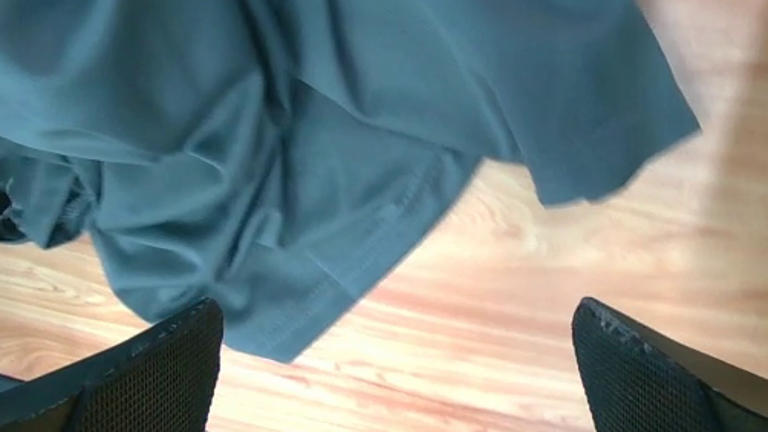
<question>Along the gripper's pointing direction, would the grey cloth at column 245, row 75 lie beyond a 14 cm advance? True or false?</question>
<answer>false</answer>
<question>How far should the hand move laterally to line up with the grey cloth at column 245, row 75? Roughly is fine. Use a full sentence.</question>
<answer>The left/right displacement of the grey cloth at column 245, row 75 relative to the tool tip is 6 cm to the left.</answer>
